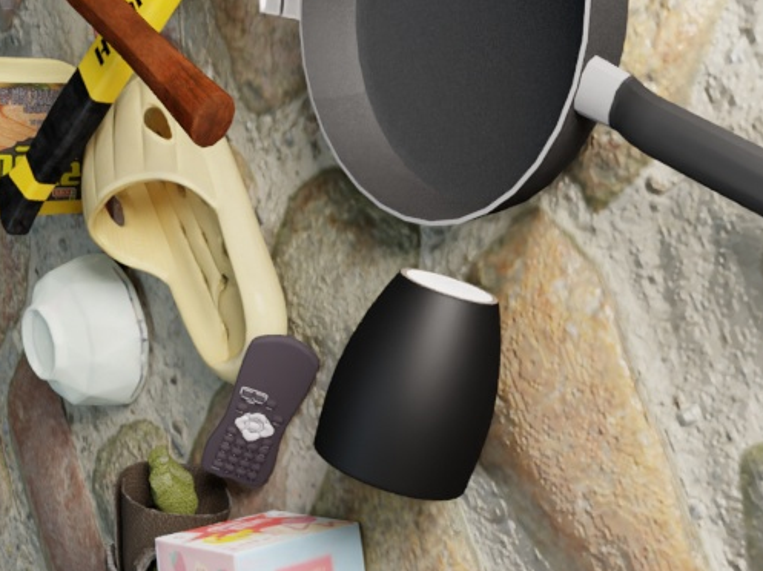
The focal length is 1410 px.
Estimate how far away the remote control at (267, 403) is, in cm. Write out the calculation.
Opposite edges: (293, 336), (228, 482)
True span across the line of sight ~ 10.0 cm
Span in pixels = sqrt((293 - 228)**2 + (482 - 336)**2) = 160 px
Depth = focal length * true span / span in pixels = 1410 * 10.0 / 160 = 88.1 cm
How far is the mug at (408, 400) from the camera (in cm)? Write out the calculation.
Opposite edges: (453, 278), (381, 491)
True span across the line of sight ~ 11.7 cm
Span in pixels = sqrt((453 - 381)**2 + (491 - 278)**2) = 225 px
Depth = focal length * true span / span in pixels = 1410 * 11.7 / 225 = 73.3 cm
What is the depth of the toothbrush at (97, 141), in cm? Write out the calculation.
Opposite edges: (102, 38), (100, 248)
True span across the line of sight ~ 15.1 cm
Span in pixels = sqrt((102 - 100)**2 + (248 - 38)**2) = 210 px
Depth = focal length * true span / span in pixels = 1410 * 15.1 / 210 = 101.4 cm
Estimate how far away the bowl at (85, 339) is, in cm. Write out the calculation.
Opposite edges: (89, 254), (89, 406)
True span across the line of sight ~ 11.2 cm
Span in pixels = 406 - 254 = 152 px
Depth = focal length * true span / span in pixels = 1410 * 11.2 / 152 = 103.9 cm
